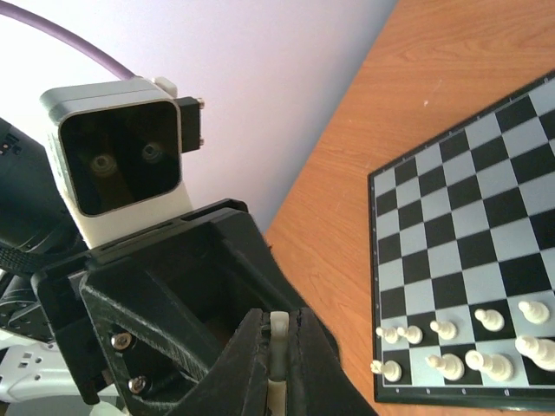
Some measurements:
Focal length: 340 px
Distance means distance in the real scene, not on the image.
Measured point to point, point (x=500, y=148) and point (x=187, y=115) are thirty-two centimetres apart.
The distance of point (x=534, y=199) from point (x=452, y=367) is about sixteen centimetres.
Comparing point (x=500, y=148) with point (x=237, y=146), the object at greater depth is point (x=237, y=146).
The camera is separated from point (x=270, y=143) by seventy centimetres.
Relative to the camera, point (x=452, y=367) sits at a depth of twenty-seven centimetres.
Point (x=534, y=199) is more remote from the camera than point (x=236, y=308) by thirteen centimetres.
